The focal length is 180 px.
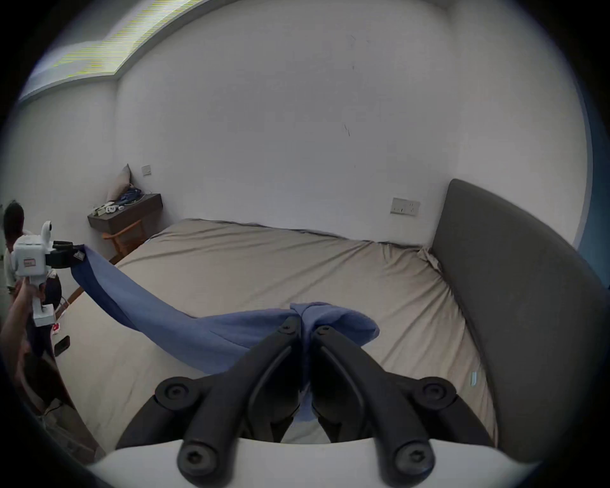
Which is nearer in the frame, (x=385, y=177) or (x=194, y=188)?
(x=385, y=177)

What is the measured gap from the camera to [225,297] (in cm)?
66.6

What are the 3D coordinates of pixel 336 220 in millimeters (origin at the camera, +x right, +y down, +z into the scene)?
(204, -151, 1128)

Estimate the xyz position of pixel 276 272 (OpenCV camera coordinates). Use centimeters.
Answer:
(-13.2, 13.0, 82.9)

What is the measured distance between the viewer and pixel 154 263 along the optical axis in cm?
80.5

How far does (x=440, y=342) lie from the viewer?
18.51 inches

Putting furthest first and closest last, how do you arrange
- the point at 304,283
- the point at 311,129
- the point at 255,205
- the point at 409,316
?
the point at 255,205 > the point at 311,129 > the point at 304,283 > the point at 409,316

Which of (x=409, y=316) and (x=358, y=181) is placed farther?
(x=358, y=181)

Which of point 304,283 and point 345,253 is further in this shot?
point 345,253

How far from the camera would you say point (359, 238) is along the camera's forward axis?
3.781ft

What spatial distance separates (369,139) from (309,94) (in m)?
0.423

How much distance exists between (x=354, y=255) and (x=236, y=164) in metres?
0.941

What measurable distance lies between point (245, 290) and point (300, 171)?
0.736 metres

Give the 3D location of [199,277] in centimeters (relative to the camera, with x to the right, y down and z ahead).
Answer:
(-49.9, 15.5, 75.8)

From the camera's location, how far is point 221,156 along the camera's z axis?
1062 millimetres

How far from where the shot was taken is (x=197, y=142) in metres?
1.031

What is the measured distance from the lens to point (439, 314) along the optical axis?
585 millimetres

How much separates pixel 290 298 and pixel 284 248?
1.243 feet

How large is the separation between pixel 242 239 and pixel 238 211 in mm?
270

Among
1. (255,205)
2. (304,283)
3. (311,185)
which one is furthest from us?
(255,205)

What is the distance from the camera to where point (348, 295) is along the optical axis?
0.709 meters

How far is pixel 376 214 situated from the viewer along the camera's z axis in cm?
105.1

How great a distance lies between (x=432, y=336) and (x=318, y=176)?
3.222ft
